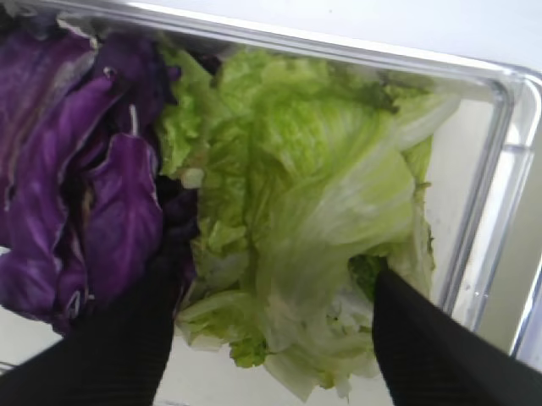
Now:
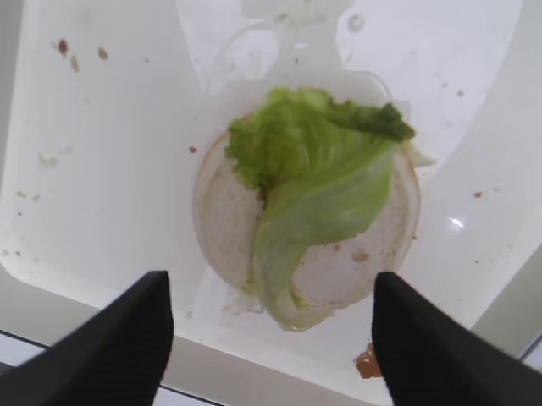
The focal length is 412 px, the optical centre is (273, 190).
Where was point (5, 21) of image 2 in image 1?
out of view
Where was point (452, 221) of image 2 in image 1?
out of view
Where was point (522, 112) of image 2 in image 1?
out of view
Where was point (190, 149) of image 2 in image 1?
out of view
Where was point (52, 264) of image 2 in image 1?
out of view
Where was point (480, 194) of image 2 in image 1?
out of view
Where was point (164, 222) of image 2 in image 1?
out of view
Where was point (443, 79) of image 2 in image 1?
out of view
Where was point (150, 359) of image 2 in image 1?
on the gripper
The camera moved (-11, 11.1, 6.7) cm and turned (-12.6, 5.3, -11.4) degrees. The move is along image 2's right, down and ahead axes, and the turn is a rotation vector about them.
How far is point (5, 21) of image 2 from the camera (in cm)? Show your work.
Same point in image 1: out of view, so can't triangulate
Estimated depth ≈ 15.5 cm
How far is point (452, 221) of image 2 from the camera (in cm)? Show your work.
Same point in image 1: out of view, so can't triangulate
Estimated depth ≈ 18.2 cm
